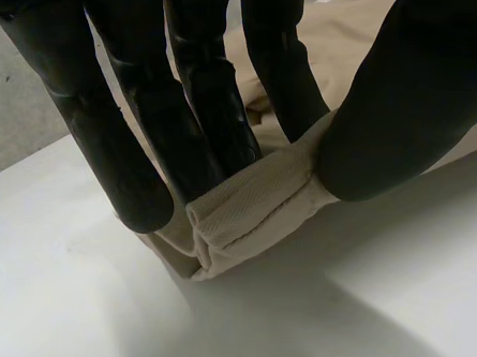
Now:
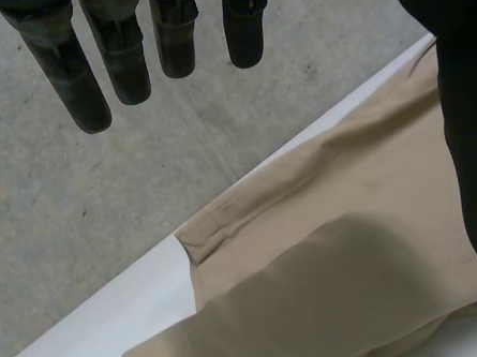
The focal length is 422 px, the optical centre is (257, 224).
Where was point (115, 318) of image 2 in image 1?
[39, 184]
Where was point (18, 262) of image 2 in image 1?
out of view
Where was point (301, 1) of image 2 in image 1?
out of view
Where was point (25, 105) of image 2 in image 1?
out of view
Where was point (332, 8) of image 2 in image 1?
out of view
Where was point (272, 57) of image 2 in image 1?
out of view
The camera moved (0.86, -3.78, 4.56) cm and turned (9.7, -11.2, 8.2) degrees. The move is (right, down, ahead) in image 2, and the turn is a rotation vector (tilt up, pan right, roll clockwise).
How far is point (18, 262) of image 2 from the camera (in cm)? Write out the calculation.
Same point in image 1: out of view, so can't triangulate
Depth by eye ≈ 57.3 cm
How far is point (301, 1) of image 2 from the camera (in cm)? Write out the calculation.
Same point in image 1: out of view, so can't triangulate
Depth by eye ≈ 67.4 cm
